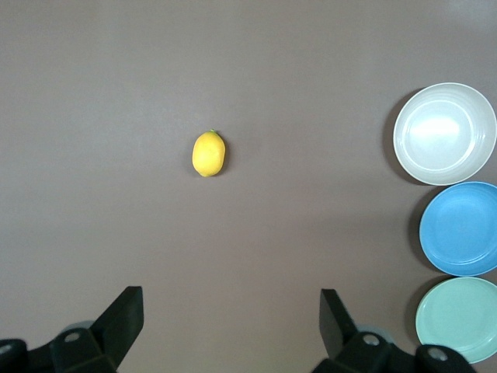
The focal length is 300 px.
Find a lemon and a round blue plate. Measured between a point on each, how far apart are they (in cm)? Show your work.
Lemon: at (210, 149), depth ≈ 57.2 cm
Round blue plate: at (458, 228), depth ≈ 62.3 cm
Offset across the image ≈ 53.5 cm
Depth offset = 62.3 − 57.2 = 5.1 cm
Distance = √(offset across the image² + depth offset²) = √(53.5² + 5.1²) = 53.7 cm
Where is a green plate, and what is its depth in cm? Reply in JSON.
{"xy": [456, 316], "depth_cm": 64.8}
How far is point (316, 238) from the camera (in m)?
0.643
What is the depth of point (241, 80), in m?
0.605
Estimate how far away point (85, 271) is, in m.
0.670
